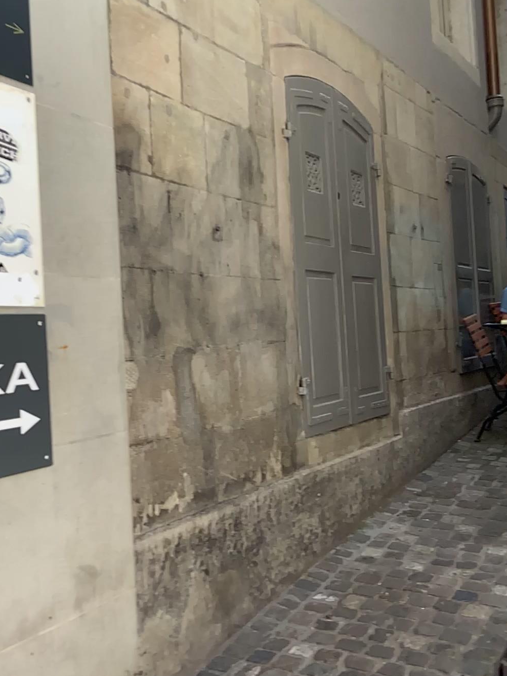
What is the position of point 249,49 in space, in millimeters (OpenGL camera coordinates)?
(-18, 1241, -3478)

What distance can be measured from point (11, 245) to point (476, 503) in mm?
3122

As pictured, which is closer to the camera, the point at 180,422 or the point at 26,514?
the point at 26,514

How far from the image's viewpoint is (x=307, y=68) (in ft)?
13.1

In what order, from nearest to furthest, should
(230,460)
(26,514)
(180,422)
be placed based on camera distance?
(26,514) < (180,422) < (230,460)

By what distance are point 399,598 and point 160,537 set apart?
1.11 metres

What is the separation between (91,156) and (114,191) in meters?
0.18

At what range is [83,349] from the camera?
2301 millimetres

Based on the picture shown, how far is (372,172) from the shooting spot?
15.3 feet

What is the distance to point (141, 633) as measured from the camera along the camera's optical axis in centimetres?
257

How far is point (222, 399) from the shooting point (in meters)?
3.16

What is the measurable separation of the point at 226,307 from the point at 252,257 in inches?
12.7

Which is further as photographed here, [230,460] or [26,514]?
[230,460]

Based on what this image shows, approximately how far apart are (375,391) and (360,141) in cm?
138

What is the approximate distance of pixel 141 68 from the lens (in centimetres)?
277

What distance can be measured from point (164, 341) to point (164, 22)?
3.81ft

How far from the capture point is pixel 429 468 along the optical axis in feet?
16.6

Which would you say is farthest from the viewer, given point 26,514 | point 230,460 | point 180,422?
point 230,460

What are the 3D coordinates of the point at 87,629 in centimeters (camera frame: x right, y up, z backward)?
(-46, -80, -225)

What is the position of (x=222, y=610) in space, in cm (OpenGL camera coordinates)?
(-12, -100, -303)

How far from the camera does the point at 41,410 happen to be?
2.13 meters

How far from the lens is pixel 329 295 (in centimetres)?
407
